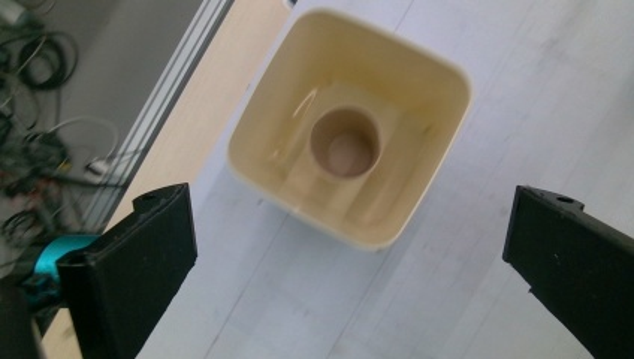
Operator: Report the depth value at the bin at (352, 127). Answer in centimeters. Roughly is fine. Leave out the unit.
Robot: 37
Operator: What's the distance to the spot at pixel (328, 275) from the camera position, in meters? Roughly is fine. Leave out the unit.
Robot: 0.38
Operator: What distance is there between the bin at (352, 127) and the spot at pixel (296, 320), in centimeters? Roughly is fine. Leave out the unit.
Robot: 23
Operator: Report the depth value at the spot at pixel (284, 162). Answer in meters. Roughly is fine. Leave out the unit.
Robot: 0.40
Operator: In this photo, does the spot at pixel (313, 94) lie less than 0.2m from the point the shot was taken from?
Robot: No
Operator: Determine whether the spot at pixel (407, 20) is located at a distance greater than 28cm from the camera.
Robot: Yes
